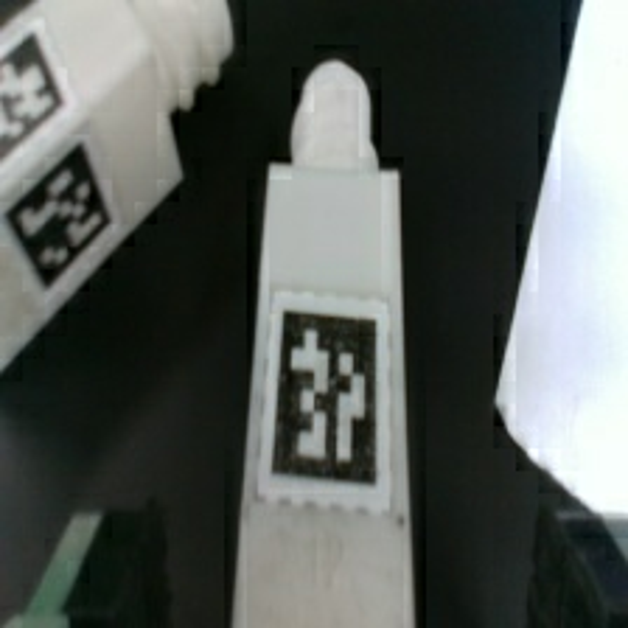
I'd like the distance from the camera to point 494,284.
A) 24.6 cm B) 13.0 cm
B

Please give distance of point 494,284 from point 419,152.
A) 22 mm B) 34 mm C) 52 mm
B

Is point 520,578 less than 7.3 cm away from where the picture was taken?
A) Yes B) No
B

